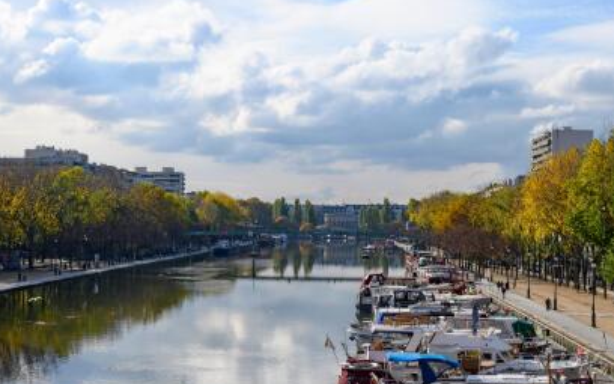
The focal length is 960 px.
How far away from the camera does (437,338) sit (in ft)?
217

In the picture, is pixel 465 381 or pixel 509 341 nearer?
pixel 465 381

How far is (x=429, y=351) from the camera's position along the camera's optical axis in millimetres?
66044

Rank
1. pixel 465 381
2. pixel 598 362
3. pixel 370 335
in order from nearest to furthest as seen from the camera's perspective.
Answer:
1. pixel 465 381
2. pixel 598 362
3. pixel 370 335

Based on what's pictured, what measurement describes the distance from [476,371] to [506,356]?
5040mm

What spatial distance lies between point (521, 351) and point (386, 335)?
1132cm

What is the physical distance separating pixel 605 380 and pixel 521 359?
6.94 m

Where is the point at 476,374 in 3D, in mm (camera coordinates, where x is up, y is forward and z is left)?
(-11327, 59400, -10532)

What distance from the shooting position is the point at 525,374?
57613mm

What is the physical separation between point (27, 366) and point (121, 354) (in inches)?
340

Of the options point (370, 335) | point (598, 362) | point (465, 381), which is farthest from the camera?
point (370, 335)

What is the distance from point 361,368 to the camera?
55.5 m

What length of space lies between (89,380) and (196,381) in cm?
708

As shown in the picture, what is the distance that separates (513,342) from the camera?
69.7 metres

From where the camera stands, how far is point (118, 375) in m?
65.9

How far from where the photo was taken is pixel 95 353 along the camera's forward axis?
250 ft

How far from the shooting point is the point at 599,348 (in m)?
67.2

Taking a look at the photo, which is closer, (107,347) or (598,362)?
(598,362)

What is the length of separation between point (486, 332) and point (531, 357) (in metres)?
7.81

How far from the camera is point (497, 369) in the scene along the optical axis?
59.7 meters

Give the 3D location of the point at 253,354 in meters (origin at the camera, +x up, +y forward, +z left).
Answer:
(-13.04, 76.96, 4.28)

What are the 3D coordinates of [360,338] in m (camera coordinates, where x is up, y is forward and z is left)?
(-11.95, 78.41, -4.37)
